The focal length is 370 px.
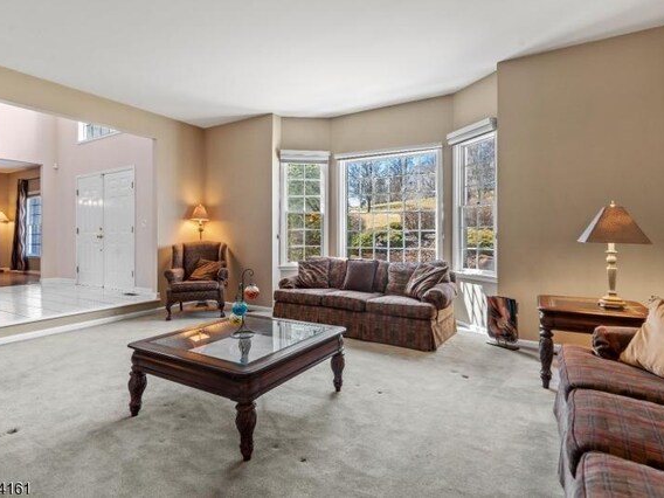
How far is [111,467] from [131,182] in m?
5.82

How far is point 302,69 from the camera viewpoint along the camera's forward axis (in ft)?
13.1

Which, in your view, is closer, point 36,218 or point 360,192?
point 360,192

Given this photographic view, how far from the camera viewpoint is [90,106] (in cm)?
468

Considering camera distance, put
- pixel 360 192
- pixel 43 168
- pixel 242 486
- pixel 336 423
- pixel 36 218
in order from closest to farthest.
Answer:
1. pixel 242 486
2. pixel 336 423
3. pixel 360 192
4. pixel 43 168
5. pixel 36 218

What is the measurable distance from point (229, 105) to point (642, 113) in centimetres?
463

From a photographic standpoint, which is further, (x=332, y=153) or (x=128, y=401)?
(x=332, y=153)

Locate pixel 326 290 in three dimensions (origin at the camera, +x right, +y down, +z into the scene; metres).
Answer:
(-0.06, 0.51, 4.52)

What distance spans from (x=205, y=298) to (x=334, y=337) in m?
3.07

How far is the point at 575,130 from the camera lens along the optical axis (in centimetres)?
339

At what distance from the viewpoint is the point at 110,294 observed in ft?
21.0

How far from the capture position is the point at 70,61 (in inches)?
150

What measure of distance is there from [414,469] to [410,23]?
326 cm

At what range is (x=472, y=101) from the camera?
4312 millimetres

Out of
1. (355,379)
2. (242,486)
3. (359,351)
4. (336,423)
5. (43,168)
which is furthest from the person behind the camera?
(43,168)

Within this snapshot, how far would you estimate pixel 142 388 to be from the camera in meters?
2.32

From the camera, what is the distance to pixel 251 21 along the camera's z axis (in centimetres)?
310

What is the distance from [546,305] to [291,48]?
318cm

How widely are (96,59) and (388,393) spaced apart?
13.7ft

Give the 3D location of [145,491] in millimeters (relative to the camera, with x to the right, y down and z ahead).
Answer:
(-807, 1053, 1630)

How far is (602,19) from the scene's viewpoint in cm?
299

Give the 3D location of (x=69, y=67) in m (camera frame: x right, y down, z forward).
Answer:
(-2.74, -1.90, 3.95)

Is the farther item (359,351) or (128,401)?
(359,351)
